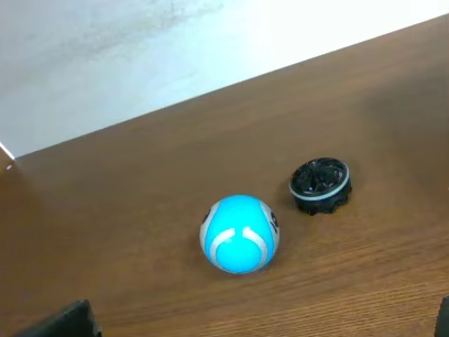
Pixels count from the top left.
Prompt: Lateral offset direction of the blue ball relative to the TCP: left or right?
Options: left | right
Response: left

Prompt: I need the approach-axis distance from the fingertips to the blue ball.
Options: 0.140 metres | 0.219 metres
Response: 0.140 metres

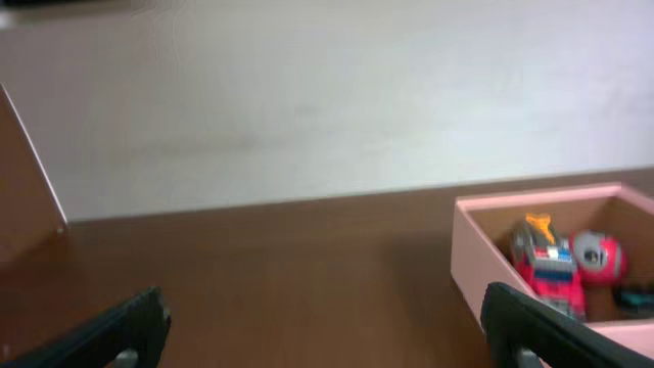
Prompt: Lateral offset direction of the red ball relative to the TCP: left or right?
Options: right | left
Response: right

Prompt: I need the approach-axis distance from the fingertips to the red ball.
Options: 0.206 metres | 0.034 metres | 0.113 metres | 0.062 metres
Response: 0.206 metres

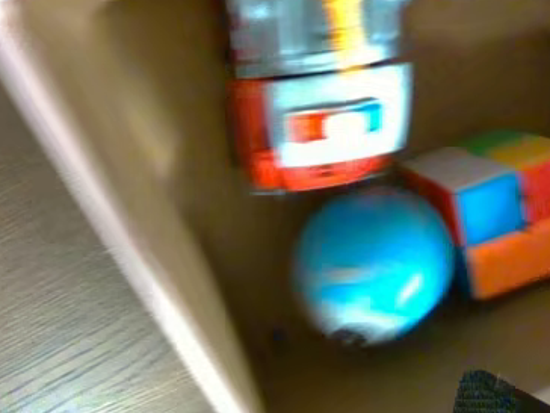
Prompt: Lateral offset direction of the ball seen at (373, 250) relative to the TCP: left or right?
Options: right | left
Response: right

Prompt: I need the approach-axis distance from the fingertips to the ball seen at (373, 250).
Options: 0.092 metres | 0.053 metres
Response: 0.092 metres

